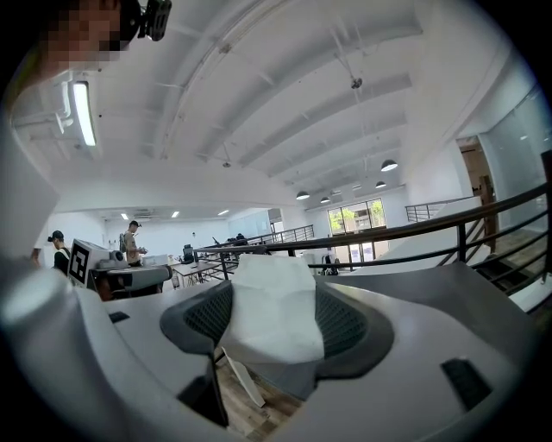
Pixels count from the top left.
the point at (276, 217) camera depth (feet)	21.8
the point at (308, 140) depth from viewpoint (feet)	13.1
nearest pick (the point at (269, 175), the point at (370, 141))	point at (370, 141)
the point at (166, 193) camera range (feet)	9.9
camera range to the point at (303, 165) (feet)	17.9
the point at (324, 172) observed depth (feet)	18.6
